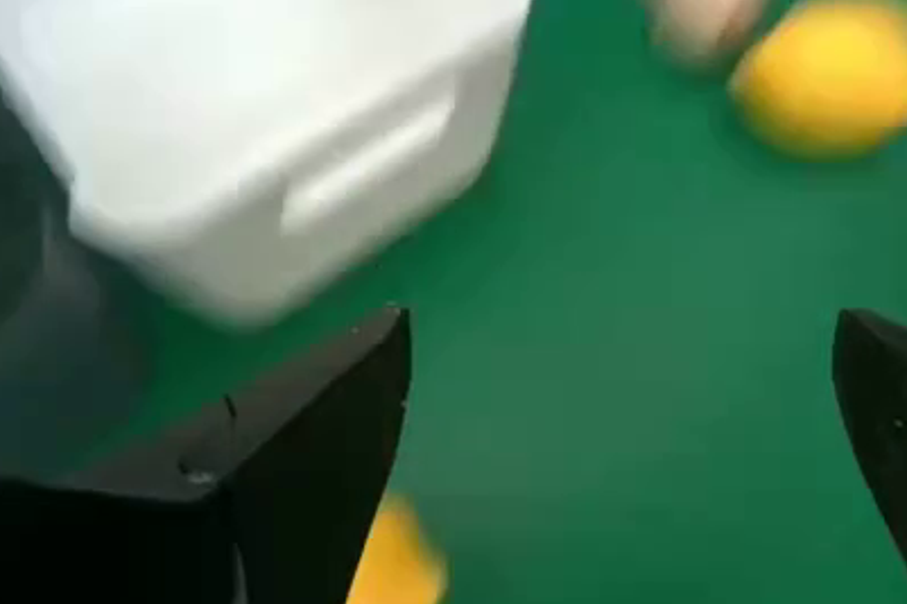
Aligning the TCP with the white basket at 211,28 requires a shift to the left.
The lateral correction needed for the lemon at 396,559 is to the left.
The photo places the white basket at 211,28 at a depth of 21.1 cm.
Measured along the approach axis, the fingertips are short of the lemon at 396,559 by 5.6 cm.
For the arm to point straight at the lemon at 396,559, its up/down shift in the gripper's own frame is 9.8 cm down.
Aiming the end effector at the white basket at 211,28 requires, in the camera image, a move up.
